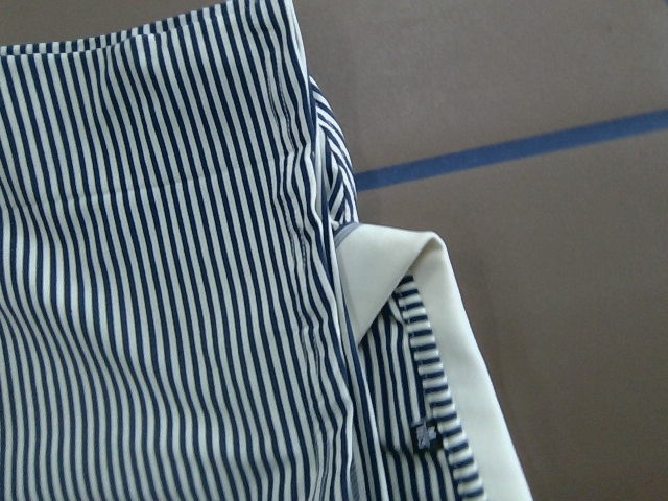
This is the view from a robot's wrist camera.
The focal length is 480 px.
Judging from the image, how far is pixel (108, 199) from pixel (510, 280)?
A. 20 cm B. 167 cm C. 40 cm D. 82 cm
A
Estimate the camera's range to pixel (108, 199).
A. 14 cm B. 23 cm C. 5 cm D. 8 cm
B
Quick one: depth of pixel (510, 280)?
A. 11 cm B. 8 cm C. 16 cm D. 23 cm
D
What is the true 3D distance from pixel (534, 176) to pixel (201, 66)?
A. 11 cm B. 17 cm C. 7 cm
B
